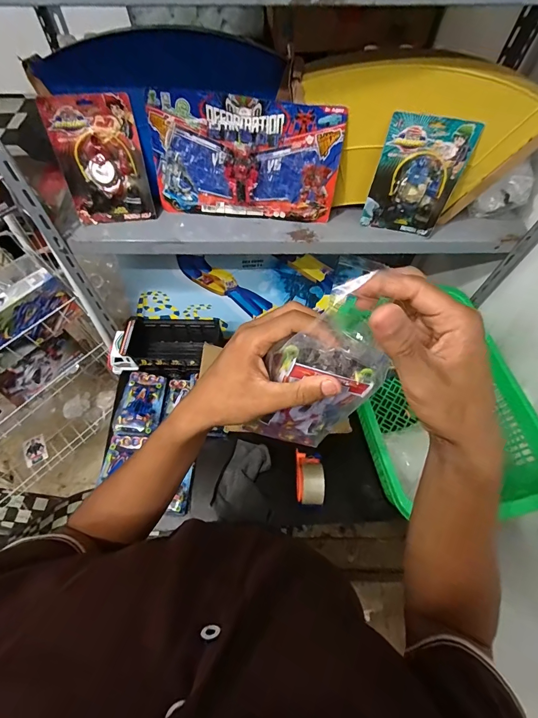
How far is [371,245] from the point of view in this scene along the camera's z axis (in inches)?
28.96

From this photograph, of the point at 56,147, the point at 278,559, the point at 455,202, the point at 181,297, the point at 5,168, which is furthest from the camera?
the point at 181,297

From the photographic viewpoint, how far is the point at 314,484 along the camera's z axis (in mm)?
770

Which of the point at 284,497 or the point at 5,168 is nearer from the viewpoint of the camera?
the point at 5,168

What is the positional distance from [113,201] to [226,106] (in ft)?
0.914

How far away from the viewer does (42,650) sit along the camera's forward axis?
19.0 cm

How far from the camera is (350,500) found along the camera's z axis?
2.717 feet

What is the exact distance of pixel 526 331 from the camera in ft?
2.584

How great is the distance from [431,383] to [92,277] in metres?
1.500

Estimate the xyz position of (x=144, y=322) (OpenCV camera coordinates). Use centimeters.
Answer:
(-33.6, -9.8, 92.9)

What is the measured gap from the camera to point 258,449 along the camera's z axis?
86.3cm

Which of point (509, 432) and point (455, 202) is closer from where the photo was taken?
point (455, 202)

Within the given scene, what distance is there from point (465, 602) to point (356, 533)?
1263 mm

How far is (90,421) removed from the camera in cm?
123.3

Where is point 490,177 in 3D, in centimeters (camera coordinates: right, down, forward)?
(41.2, -33.6, 63.8)

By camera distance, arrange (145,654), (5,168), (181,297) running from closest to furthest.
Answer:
1. (145,654)
2. (5,168)
3. (181,297)

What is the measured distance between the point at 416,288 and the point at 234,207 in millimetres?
575

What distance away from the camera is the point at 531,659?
742mm

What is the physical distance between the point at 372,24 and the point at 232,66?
84.9 centimetres

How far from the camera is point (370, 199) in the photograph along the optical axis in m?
0.690

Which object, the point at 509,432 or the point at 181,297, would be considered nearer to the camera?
the point at 509,432

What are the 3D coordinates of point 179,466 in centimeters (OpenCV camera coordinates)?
(-9.2, 11.0, 35.3)

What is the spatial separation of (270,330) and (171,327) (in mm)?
735
